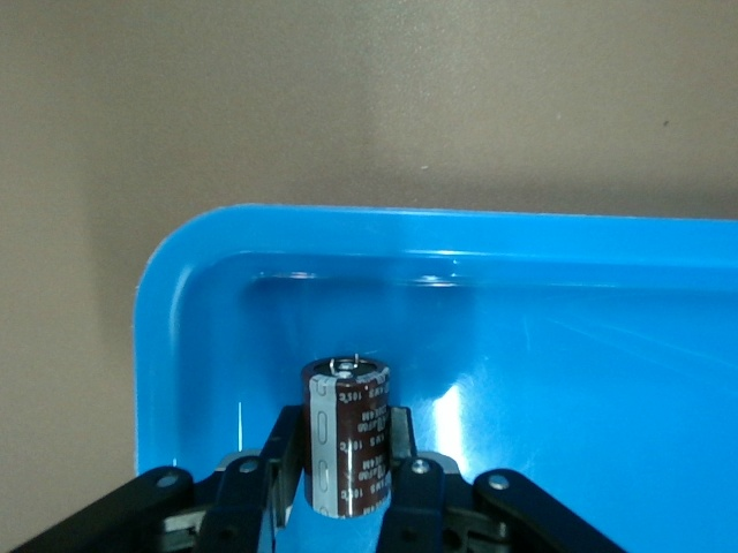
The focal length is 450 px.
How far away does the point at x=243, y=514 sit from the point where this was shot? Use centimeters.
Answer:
Estimated at 9.2 centimeters.
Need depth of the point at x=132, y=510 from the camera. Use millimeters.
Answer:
Approximately 99 millimeters.
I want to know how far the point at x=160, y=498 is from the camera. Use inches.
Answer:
The point at x=160, y=498 sits about 4.1 inches away.
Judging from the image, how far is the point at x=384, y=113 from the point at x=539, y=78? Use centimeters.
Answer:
I get 5.7 centimeters.
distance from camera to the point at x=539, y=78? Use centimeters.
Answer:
Roughly 16.0 centimeters.
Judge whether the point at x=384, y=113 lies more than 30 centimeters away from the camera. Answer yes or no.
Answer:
no
